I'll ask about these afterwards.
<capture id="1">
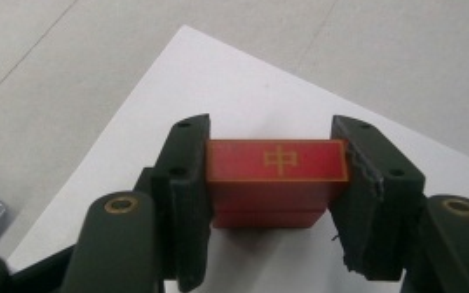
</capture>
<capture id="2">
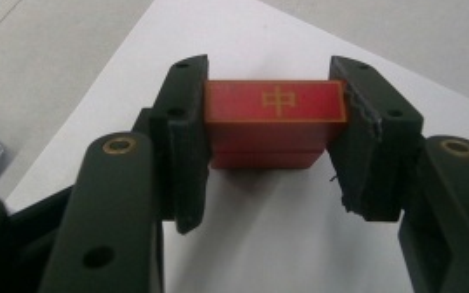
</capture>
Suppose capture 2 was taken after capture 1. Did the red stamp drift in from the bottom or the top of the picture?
The bottom.
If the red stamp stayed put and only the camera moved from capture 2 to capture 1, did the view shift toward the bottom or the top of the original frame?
The top.
